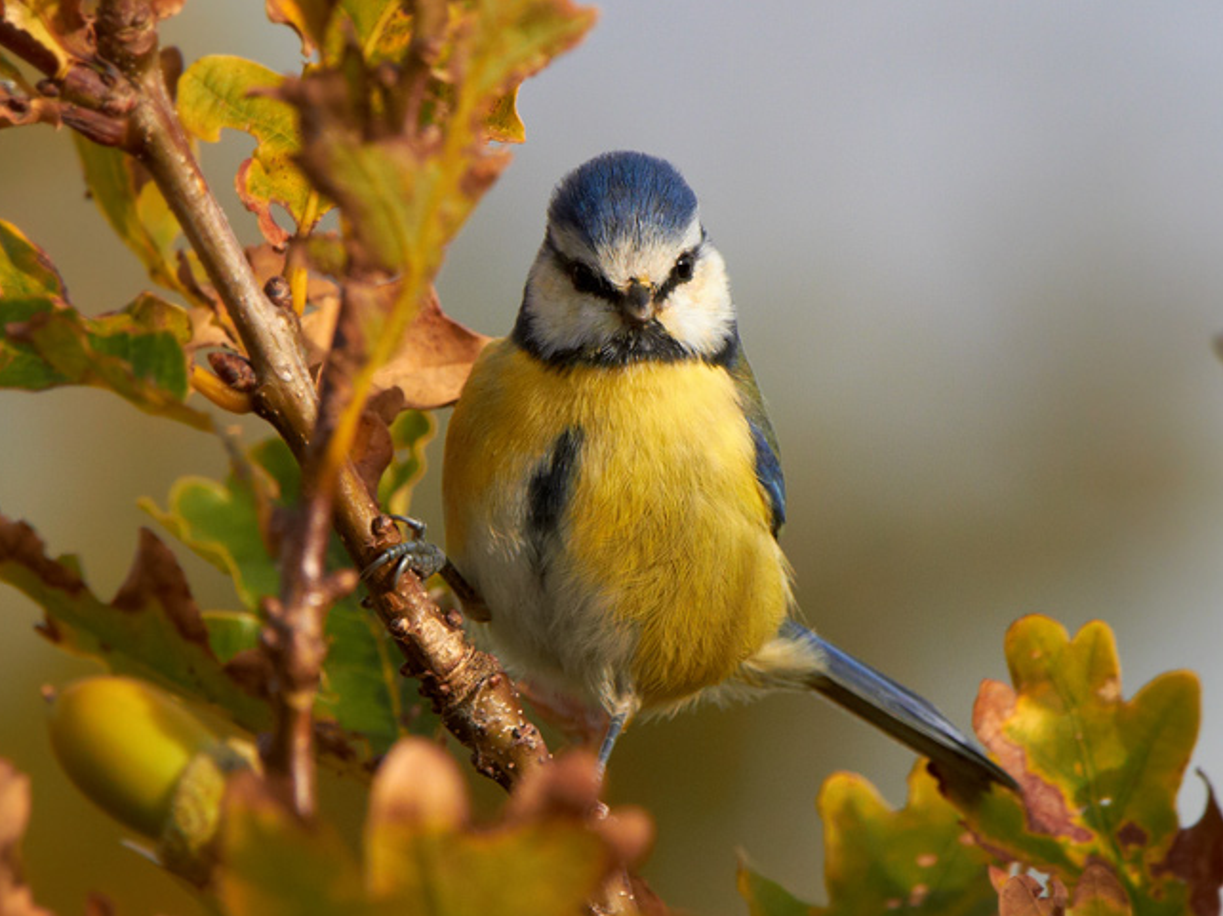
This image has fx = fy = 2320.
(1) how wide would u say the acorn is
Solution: 18mm
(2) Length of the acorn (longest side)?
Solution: 30mm
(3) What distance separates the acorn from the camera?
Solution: 322mm
